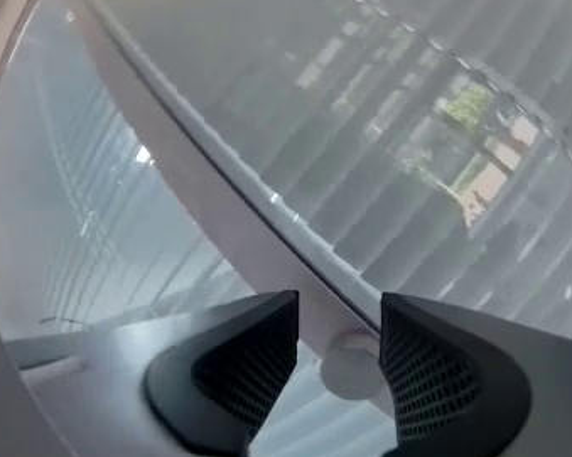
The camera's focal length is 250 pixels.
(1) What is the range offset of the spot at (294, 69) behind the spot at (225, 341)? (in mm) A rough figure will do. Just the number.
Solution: 69
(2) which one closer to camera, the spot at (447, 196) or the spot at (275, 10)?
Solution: spot at (447, 196)
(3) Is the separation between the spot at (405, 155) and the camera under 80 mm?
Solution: no
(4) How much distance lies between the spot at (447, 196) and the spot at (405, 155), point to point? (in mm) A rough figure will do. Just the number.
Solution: 31
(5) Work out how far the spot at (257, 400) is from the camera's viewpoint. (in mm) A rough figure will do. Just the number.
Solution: 85
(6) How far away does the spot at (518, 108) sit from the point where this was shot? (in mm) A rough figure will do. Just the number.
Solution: 90
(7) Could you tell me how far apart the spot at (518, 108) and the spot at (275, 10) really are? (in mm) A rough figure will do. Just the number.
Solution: 170
